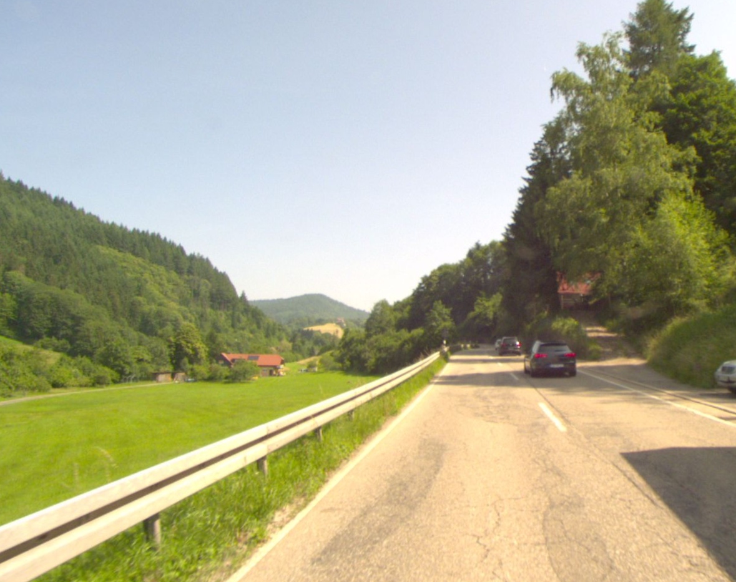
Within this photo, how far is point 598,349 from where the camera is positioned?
3313 centimetres

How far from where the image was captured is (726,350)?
15.7 m

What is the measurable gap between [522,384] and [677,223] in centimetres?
1698

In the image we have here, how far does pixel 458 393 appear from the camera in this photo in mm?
16962

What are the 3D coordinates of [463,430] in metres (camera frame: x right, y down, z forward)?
(1.84, 2.55, 10.11)

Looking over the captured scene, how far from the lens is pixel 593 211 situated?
36.8m

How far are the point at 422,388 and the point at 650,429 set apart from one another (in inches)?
358

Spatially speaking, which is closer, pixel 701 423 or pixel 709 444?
pixel 709 444

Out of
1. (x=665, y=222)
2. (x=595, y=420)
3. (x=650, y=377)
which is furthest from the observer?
(x=665, y=222)

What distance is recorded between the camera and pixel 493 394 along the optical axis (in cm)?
1608

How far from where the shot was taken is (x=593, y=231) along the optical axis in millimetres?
35153

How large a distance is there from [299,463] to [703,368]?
48.4 ft

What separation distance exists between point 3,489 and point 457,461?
45059 mm

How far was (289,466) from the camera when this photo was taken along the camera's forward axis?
718 cm

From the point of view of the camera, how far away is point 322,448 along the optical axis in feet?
25.3

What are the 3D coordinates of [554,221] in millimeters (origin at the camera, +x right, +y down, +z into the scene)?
(14583, -5318, 41794)

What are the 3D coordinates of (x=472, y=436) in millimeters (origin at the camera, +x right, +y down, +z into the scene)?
(1875, 2472, 9373)

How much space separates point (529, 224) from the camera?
203 ft

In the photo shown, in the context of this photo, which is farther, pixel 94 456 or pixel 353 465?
pixel 94 456

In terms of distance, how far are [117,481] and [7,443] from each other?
3087 centimetres

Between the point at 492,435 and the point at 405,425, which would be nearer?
the point at 492,435

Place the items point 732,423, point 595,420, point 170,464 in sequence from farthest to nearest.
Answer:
point 170,464, point 595,420, point 732,423

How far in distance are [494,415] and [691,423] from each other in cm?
401
